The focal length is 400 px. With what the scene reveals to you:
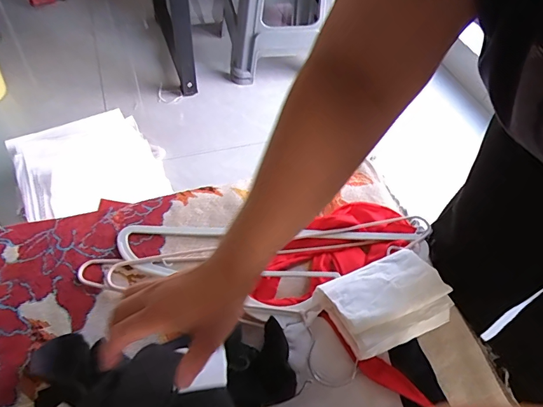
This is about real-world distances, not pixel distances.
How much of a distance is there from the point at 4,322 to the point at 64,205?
64.0 cm

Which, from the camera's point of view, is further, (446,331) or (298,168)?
(446,331)

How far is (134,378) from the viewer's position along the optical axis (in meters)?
0.374

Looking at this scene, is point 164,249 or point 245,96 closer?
point 164,249

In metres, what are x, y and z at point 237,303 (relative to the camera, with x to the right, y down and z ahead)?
(-0.028, 0.081, 0.329)

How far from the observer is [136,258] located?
1.618ft

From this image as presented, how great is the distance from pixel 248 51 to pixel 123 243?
1031mm

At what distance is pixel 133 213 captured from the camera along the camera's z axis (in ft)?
1.787

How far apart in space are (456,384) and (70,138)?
1.020m

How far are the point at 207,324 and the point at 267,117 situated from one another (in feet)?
4.269

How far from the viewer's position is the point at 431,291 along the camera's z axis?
46.6 cm

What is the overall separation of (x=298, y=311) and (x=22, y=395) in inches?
11.77

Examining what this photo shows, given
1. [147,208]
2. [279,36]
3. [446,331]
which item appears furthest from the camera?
[279,36]

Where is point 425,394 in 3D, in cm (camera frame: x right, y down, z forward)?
(15.9, 19.8, 41.8)

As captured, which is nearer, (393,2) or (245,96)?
(393,2)

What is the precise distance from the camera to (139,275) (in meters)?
0.491

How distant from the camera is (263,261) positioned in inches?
12.85

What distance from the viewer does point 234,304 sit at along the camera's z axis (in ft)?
1.076

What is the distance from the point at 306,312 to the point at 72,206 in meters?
0.811

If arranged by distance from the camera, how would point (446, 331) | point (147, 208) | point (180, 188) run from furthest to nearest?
1. point (180, 188)
2. point (147, 208)
3. point (446, 331)

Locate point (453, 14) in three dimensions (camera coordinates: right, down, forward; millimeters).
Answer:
(111, -115, 246)

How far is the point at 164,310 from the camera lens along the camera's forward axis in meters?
0.324

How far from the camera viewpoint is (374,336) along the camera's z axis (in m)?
0.425
